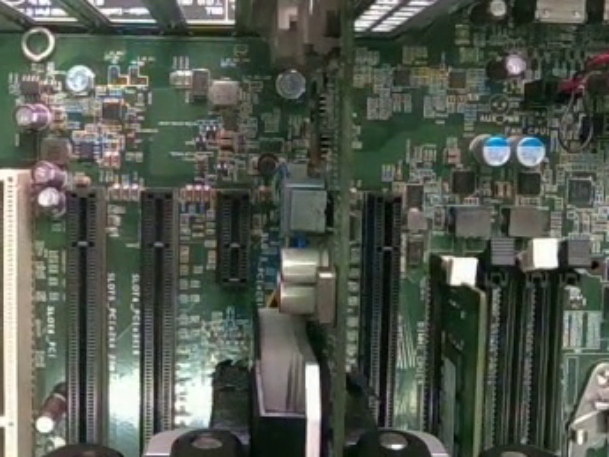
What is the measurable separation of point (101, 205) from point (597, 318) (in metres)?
0.14

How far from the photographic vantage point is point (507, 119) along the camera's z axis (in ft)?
0.65

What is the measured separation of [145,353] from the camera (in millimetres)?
196

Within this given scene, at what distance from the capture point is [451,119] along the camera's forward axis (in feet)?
0.65

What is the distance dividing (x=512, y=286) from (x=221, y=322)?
8.2 cm

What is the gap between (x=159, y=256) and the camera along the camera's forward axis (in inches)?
7.58

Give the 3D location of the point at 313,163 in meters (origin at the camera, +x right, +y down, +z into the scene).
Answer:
(0.002, -0.018, 0.191)

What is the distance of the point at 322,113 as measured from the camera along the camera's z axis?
18.8cm

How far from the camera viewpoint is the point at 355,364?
20.0 centimetres

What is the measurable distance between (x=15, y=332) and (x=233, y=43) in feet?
0.32

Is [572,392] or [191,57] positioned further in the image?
[572,392]

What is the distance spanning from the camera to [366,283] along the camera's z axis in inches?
7.74

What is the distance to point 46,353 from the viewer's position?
193 millimetres

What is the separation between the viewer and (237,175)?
0.633 ft

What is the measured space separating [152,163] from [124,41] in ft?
0.11

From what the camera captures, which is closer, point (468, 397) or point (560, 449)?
point (468, 397)

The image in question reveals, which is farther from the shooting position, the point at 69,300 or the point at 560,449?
the point at 560,449

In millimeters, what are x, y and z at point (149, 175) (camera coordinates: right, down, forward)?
(-43, -15, 190)

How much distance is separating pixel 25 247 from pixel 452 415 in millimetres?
124

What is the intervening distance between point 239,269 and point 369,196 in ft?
0.14

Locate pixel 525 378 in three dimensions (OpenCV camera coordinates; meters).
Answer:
(0.062, 0.042, 0.207)
